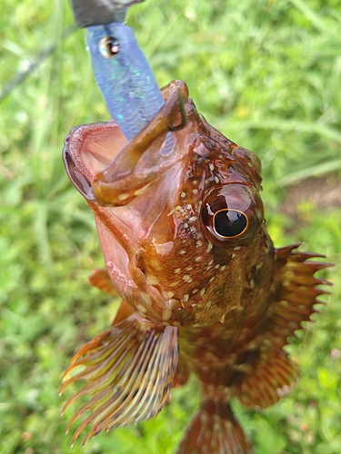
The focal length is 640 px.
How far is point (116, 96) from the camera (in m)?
0.137
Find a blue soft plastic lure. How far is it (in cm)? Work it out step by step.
Position in the image: (125, 78)
Opposite edges: (103, 25), (168, 150)
Size in the image = √((168 − 103)² + (150 − 25)²) = 141 px
True size ≈ 3.0 cm
Depth = focal length × true size / size in the image = 640 × 3.0 / 141 = 13.6 cm
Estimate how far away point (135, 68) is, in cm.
13.5
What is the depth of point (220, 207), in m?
0.151
